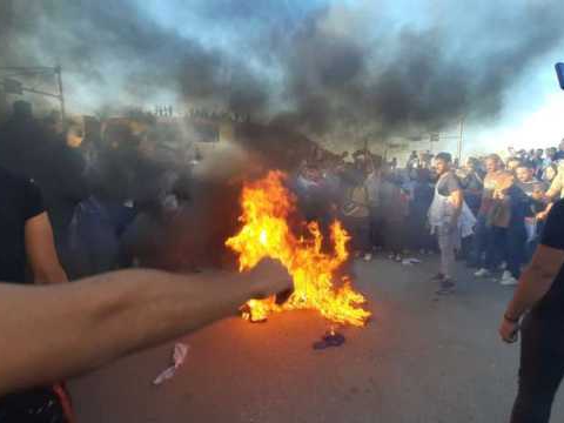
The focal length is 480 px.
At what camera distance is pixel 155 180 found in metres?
6.71

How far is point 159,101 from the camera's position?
6629 millimetres

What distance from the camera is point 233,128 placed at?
6924mm

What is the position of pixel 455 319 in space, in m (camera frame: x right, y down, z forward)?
(1.93, 1.20, 5.28)

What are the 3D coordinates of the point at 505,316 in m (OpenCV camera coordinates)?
(1.20, 0.56, 2.53)

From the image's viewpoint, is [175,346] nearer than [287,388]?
No

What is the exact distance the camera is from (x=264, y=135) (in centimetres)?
700

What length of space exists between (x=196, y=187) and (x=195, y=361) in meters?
3.26

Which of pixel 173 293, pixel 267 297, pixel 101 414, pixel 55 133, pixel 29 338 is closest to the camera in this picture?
pixel 29 338

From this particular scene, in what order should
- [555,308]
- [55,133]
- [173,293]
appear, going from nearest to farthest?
1. [173,293]
2. [555,308]
3. [55,133]

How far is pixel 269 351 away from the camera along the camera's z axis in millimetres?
4328

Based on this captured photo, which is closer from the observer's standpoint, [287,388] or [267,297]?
[267,297]

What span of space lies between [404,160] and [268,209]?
5.24 metres

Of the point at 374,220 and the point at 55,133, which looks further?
the point at 374,220

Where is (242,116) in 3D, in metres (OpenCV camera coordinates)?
(-0.55, -1.32, 6.80)

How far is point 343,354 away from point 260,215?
221 centimetres

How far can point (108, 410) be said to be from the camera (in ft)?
11.0

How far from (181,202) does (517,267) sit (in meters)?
4.94

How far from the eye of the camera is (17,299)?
0.64 metres

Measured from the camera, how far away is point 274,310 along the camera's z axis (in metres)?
5.46

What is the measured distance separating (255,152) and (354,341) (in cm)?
336

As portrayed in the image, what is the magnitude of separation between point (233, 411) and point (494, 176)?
5702 millimetres

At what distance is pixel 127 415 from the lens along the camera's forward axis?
3.27 m
